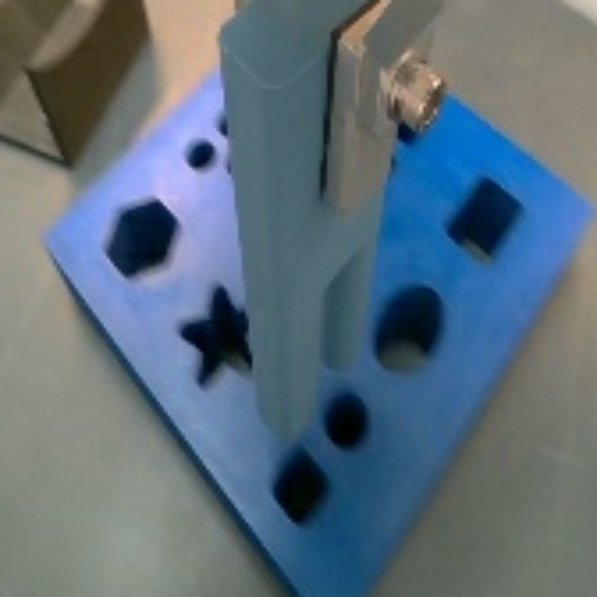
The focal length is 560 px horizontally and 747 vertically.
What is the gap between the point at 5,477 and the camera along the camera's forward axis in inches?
12.50

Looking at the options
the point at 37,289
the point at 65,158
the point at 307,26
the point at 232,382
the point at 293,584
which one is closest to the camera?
the point at 307,26

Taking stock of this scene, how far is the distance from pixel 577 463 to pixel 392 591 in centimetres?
11.8

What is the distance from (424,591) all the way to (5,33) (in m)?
0.423

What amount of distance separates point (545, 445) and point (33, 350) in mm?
311

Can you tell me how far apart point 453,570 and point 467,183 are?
0.530 ft

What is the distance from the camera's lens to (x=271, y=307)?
0.172 meters

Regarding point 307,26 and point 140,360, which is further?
point 140,360

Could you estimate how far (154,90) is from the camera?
43.2cm

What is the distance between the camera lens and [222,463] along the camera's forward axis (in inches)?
10.60

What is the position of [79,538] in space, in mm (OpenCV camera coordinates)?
(-120, 98, 305)

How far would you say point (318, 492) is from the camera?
0.284 metres

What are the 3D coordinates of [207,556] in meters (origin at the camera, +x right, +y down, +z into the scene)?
(-0.049, 0.103, 0.301)

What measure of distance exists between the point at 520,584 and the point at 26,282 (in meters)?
0.328

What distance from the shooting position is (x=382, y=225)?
31.9cm

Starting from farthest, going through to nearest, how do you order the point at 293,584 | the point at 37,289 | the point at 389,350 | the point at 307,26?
the point at 37,289 → the point at 389,350 → the point at 293,584 → the point at 307,26

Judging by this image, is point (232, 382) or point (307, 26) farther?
point (232, 382)

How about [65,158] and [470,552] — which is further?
[65,158]

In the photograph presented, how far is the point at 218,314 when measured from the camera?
0.317 metres

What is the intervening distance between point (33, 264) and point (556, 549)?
13.54 inches

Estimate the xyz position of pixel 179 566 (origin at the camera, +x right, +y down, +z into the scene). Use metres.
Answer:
(-0.063, 0.107, 0.299)

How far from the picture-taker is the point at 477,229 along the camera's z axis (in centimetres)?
36.0

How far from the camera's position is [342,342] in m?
0.236
